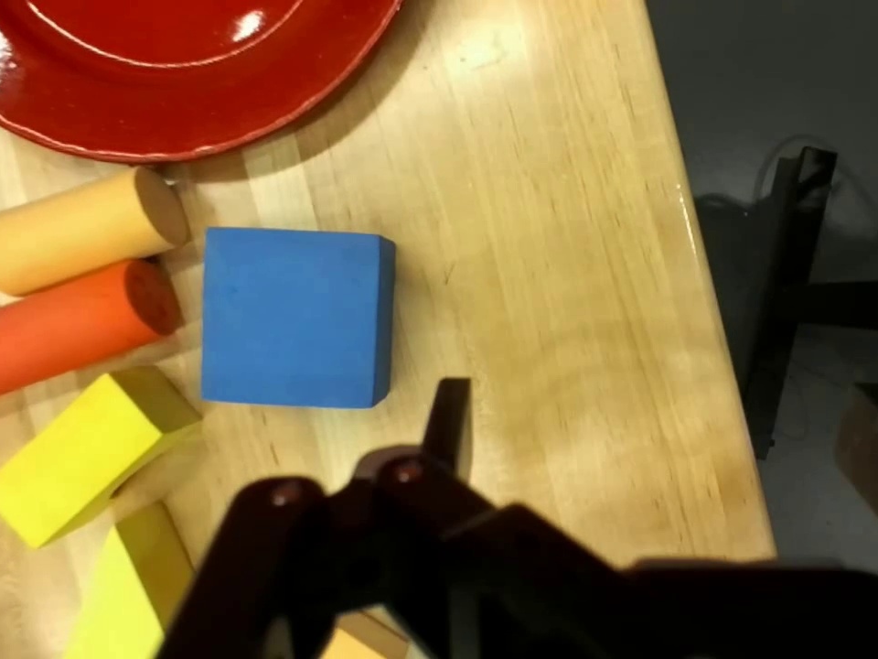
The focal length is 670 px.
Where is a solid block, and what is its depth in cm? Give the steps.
Location: (291, 315)
Opposite edges: (294, 406), (300, 230)
Size in the image = sqrt((300 - 294)**2 + (406 - 230)**2) = 176 px
Physical size ~ 7.6 cm
Depth = focal length * physical size / size in the image = 670 * 7.6 / 176 = 28.9 cm
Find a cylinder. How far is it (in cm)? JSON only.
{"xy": [49, 333], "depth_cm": 28.9}
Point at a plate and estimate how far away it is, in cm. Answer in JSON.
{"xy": [172, 113], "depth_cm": 31.1}
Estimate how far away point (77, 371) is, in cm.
33.0
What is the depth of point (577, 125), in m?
0.334
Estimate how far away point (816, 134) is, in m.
1.430
